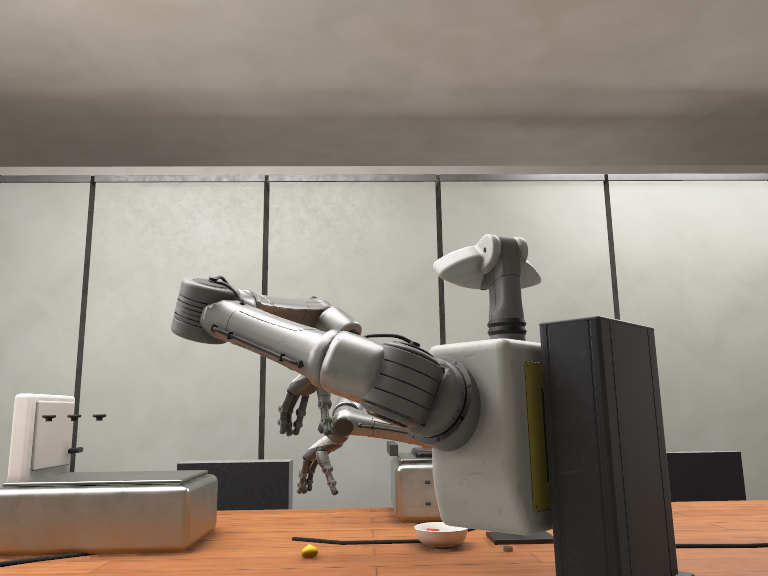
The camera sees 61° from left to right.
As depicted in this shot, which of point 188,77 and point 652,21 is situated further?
point 188,77

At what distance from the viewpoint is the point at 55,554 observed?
176.0 centimetres

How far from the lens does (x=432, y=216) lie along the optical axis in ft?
12.030

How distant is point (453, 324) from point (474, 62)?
1422 mm

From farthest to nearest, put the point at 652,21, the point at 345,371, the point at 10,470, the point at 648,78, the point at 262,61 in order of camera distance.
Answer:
the point at 648,78 → the point at 262,61 → the point at 652,21 → the point at 10,470 → the point at 345,371

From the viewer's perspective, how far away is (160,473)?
2.026m

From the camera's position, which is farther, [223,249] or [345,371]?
[223,249]

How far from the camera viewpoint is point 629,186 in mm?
3738

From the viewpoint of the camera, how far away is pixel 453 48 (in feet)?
10.994

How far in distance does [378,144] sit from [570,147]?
137.8 centimetres

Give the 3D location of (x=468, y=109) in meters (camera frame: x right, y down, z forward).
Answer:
(0.526, -1.112, 4.028)

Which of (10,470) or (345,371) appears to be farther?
(10,470)

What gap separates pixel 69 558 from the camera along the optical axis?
1729 mm

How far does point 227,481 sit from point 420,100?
2432 millimetres

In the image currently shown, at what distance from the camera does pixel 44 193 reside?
3623mm

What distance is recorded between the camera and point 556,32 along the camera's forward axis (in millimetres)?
3223

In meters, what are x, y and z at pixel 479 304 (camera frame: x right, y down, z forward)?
(0.528, 0.091, 3.578)

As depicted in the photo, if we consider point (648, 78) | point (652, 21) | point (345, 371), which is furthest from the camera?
point (648, 78)

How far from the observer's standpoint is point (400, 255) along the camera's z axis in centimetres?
361.8

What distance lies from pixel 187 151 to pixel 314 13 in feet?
6.307

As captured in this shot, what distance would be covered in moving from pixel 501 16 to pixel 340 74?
37.58 inches

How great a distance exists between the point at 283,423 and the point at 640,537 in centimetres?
79.2

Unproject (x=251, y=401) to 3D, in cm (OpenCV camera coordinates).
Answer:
(-70.5, 60.4, 344.0)
